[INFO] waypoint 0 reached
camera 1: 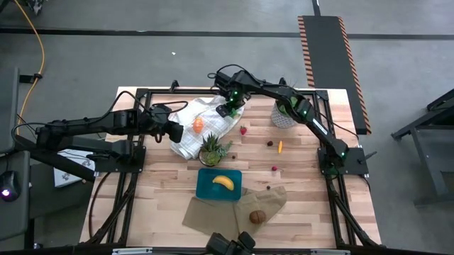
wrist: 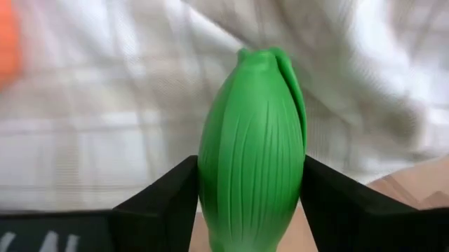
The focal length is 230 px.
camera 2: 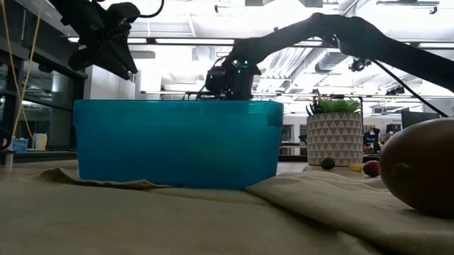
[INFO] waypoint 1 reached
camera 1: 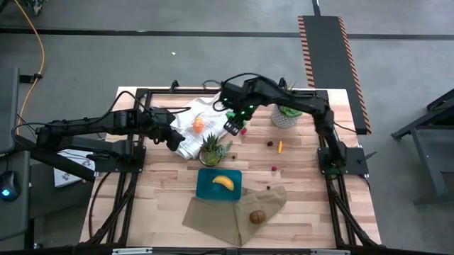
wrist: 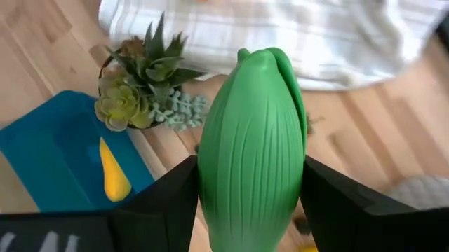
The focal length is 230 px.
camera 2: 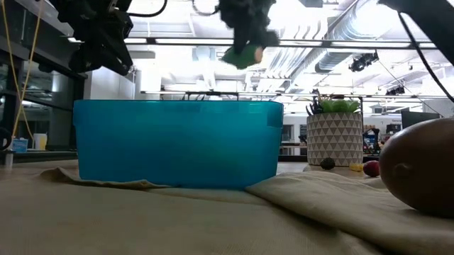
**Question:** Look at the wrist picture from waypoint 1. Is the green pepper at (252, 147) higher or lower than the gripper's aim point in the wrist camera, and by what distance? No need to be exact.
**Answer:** Up by 2 centimeters

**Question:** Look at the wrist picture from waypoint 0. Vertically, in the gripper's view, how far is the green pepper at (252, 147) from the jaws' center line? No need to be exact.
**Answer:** Up by 2 centimeters

